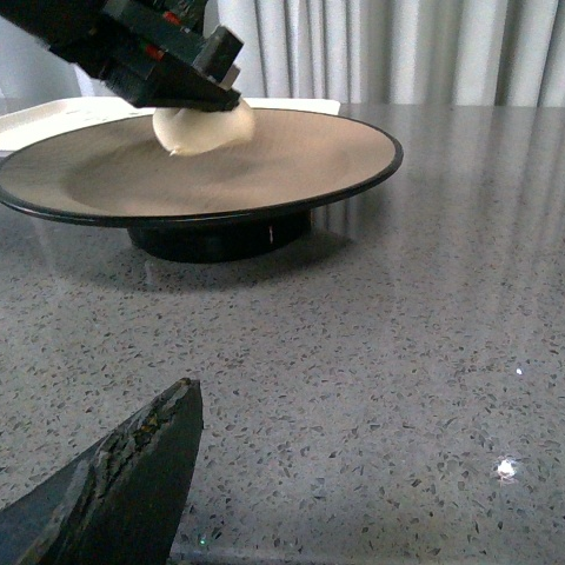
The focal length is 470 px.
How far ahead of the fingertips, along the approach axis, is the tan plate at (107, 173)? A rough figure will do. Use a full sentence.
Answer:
Only counting the approach direction, the tan plate is forward of the fingertip plane by 21 cm.
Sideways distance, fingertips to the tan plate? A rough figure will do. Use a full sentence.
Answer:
The lateral shift required before the jaws line up with the tan plate is 16 cm to the left.
